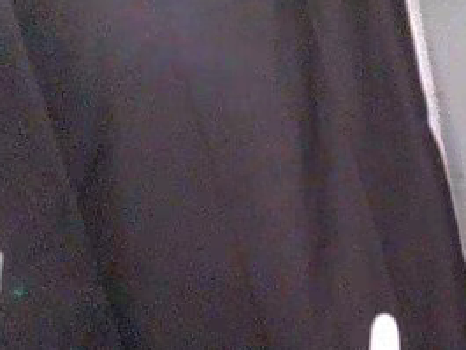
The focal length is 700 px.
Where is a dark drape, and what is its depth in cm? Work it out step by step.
Location: (206, 0)
Opposite edges: (61, 144), (412, 62)
Size in the image = √((412 − 61)² + (144 − 62)²) = 360 px
Physical size ≈ 47.7 cm
Depth = focal length × physical size ÷ size in the image = 700 × 47.7 ÷ 360 = 92.8 cm
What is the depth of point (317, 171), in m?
0.981
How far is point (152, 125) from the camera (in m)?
0.895
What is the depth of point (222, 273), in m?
0.968
